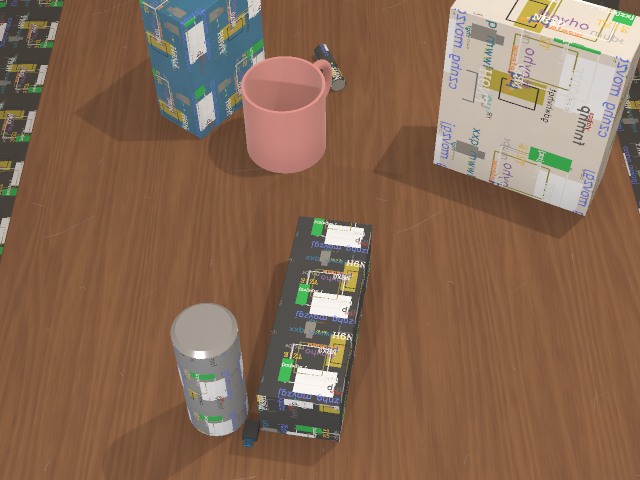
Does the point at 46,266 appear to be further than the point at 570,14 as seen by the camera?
Yes

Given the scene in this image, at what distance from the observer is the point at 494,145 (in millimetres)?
1013

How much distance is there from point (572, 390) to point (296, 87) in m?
0.436

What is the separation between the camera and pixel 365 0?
1.255 meters

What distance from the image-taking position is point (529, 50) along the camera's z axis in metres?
0.907

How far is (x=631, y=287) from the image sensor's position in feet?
3.175

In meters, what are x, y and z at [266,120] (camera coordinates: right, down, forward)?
(-0.054, -0.122, 1.013)

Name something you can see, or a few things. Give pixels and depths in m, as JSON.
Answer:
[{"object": "plug", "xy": [250, 432], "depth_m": 0.866}, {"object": "battery", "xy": [336, 73], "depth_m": 1.142}]

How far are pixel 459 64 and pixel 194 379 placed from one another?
40.0 centimetres

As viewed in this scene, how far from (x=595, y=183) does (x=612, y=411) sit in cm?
23.8

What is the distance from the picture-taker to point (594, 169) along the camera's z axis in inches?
38.31

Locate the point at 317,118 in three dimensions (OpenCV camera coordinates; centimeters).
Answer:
(-0.3, -12.6, 103.0)

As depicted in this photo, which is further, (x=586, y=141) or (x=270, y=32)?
(x=270, y=32)

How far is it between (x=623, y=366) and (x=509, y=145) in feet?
0.808

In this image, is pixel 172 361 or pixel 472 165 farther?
pixel 472 165

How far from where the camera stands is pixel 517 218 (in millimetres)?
1025

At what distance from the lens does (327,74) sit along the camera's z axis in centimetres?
108.9

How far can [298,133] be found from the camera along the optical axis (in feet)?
3.367
